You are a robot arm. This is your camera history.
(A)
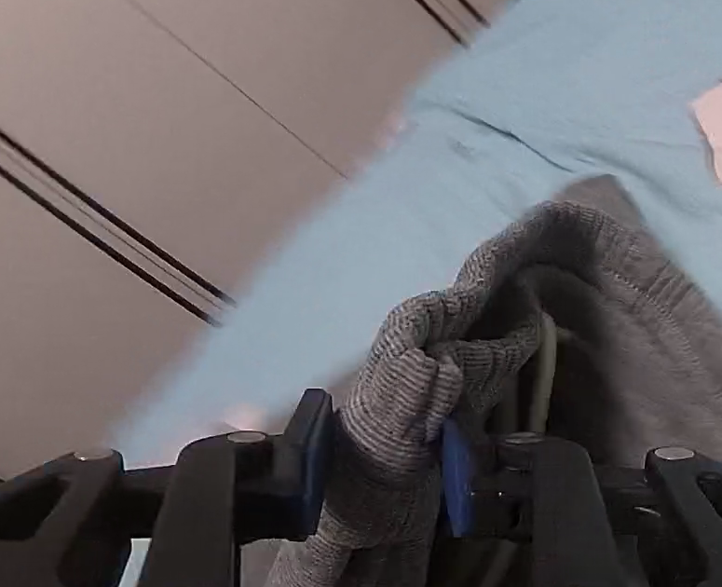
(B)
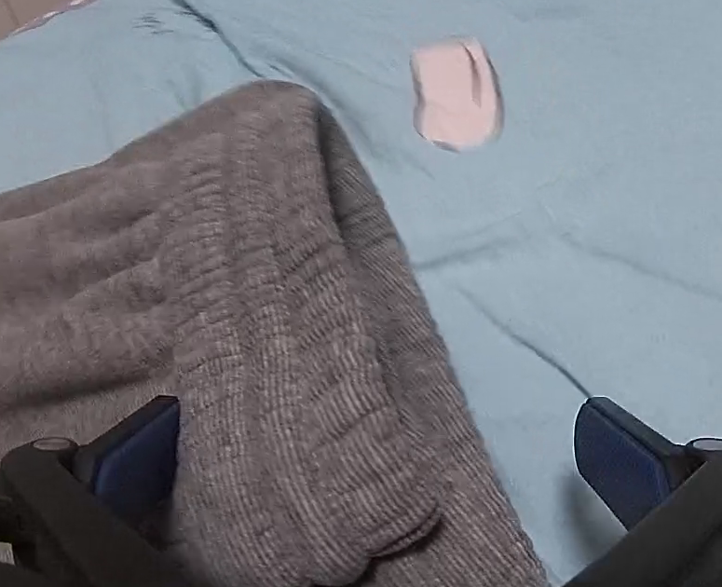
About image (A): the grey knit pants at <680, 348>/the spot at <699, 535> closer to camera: The spot at <699, 535>.
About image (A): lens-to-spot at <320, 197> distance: 1.496 m.
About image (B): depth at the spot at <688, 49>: 0.290 m.
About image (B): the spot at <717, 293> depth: 0.212 m.
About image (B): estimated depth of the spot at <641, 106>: 0.275 m.
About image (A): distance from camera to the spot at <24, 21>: 1.186 m.
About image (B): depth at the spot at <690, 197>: 0.239 m.
